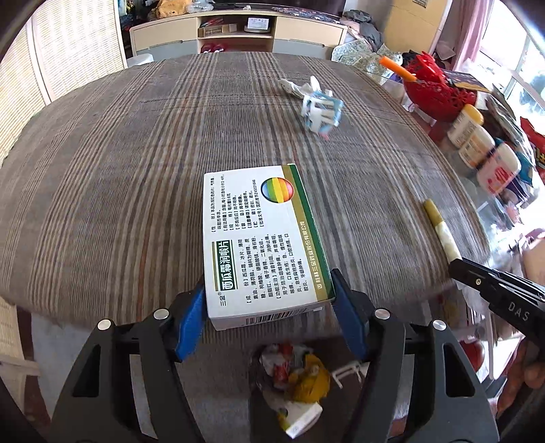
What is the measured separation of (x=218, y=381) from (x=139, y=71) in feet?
1.76

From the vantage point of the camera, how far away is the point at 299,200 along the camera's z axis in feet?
0.41

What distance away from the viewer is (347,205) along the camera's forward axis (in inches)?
6.62

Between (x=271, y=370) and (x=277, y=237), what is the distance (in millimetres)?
80

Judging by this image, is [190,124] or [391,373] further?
[190,124]

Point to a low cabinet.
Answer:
(238, 31)

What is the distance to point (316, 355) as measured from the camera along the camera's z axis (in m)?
0.11

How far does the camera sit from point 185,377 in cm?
9.0

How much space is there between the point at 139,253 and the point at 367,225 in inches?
6.94

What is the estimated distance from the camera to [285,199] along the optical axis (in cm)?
12.6

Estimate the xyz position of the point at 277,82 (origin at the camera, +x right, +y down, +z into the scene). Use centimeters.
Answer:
(0.6, -21.5, 28.0)

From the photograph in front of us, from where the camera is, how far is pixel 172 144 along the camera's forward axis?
183 millimetres

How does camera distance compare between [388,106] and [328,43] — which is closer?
[388,106]

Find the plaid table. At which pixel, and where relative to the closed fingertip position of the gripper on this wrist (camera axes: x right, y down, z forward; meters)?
[119,170], offset (-0.149, -0.083, 0.030)

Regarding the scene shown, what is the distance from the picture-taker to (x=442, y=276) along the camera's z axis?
0.14 meters

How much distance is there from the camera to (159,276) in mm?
120

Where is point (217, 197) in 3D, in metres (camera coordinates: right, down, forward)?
(-0.033, -0.013, 0.123)

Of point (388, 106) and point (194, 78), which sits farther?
point (388, 106)

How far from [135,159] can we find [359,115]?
11.42 inches
